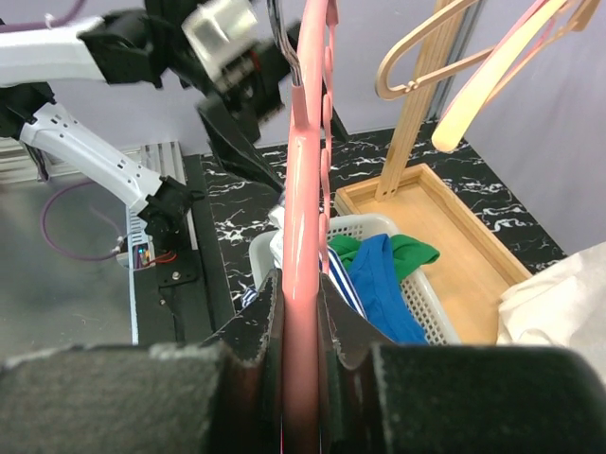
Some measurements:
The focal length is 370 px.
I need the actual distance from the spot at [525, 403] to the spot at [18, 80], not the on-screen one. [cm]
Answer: Somewhere around 59.7 cm.
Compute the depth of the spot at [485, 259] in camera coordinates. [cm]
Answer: Depth: 75.5 cm.
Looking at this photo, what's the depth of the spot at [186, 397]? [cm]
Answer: Approximately 3.5 cm.
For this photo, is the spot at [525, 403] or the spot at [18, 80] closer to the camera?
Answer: The spot at [525, 403], by the look of it.
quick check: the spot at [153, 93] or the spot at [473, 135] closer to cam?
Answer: The spot at [153, 93] is closest.
